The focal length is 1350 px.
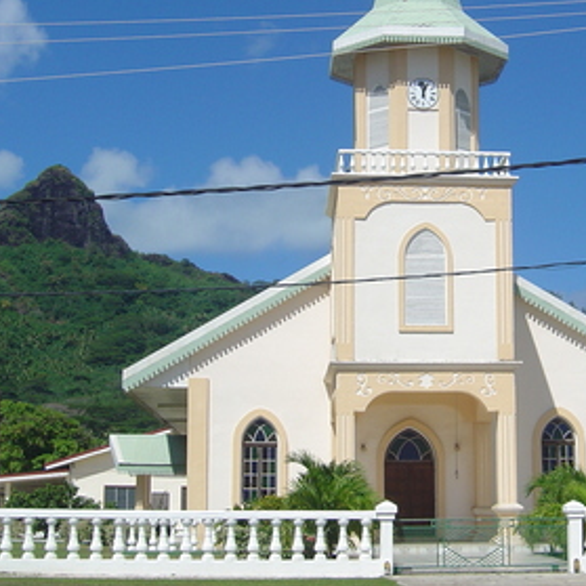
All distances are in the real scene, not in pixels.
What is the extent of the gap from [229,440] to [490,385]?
5.92m

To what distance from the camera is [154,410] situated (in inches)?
1392

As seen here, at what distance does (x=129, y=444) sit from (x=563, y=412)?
40.9ft

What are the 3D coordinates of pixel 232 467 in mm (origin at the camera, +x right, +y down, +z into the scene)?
(-1315, 3805, 30085)

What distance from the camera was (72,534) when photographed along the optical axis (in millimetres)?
22895

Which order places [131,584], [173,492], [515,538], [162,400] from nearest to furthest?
[131,584]
[515,538]
[162,400]
[173,492]

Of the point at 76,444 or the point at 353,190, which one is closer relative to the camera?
the point at 353,190

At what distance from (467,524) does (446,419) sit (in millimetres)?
6341

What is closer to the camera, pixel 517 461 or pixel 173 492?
pixel 517 461

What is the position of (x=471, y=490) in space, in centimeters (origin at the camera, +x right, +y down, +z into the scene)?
(407, 450, 3093)

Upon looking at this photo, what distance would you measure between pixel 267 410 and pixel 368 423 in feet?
7.75

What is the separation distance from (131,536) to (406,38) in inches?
510

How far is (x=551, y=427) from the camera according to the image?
101 ft

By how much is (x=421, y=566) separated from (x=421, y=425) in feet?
24.9

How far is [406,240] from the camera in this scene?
29241 mm

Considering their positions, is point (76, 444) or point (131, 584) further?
point (76, 444)

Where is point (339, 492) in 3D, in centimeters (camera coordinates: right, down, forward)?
(82, 348, 2385)

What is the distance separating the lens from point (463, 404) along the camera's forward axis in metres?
30.7

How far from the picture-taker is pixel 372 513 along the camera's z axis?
22440mm

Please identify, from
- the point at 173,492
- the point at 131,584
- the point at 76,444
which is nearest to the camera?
the point at 131,584

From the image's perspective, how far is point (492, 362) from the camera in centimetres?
2852

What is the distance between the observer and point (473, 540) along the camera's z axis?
25.6 metres

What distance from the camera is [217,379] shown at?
30423mm
